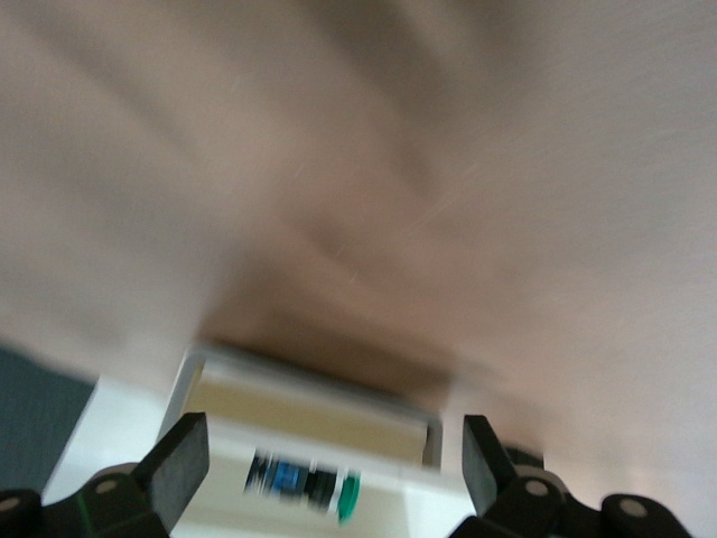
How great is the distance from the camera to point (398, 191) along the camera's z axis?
17.6 centimetres

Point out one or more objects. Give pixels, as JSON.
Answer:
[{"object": "drawer", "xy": [225, 503]}, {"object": "button", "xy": [303, 482]}]

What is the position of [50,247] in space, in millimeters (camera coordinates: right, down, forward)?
(-211, -18, 291)

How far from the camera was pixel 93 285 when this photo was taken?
0.337 meters

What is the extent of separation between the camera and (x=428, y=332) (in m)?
0.292

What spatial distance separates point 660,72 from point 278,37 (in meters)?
0.107

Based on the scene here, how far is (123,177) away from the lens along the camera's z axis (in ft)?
0.671

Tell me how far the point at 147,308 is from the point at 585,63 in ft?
1.158

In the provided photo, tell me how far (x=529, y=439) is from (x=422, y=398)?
0.540 ft

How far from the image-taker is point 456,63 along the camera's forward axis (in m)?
0.124

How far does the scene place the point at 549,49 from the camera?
0.116 metres

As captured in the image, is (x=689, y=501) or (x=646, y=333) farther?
(x=689, y=501)

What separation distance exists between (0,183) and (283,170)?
17.0 cm

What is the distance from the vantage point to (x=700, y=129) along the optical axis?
12.7cm

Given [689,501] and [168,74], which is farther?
[689,501]

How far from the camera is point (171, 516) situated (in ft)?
0.390

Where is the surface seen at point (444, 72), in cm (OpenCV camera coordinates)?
(2.4, -5.9, 12.7)

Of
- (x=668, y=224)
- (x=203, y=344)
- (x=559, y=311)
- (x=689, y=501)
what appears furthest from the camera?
(x=689, y=501)
